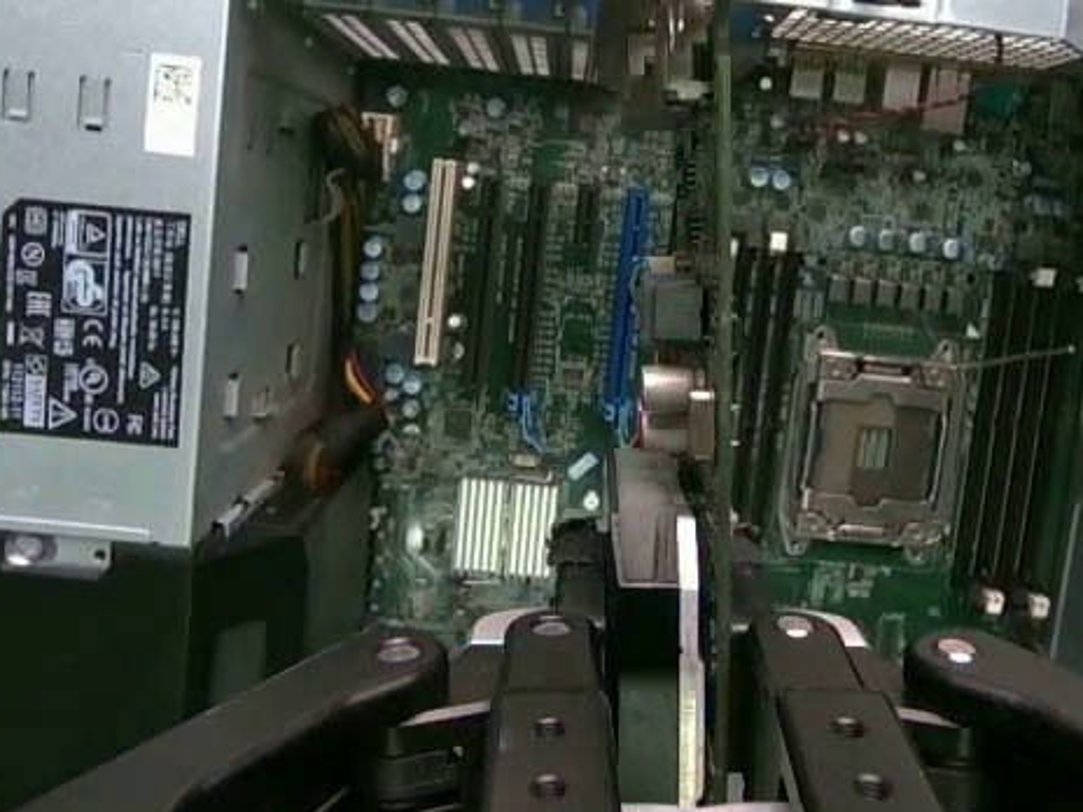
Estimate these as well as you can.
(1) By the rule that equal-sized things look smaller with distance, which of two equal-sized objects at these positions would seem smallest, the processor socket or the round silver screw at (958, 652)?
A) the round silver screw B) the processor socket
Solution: B
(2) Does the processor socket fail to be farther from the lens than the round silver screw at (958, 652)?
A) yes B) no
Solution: B
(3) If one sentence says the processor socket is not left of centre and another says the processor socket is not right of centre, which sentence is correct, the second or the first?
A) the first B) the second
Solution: A
